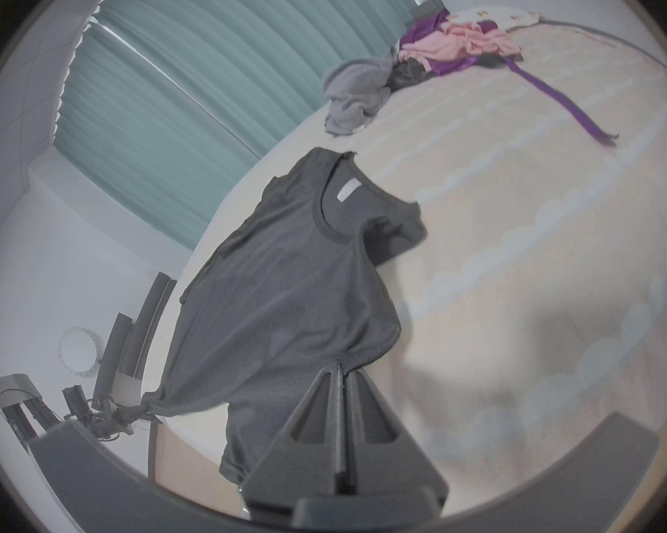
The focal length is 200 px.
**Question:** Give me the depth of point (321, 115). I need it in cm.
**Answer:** 75.4 centimetres

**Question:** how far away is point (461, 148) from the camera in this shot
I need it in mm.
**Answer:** 146 millimetres

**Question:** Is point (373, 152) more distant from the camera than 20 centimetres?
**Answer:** yes

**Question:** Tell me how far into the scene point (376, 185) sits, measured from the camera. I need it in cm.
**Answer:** 19.5 centimetres

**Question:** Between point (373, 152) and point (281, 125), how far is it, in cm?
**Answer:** 153.7 centimetres

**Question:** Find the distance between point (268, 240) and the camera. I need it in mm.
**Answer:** 282 millimetres

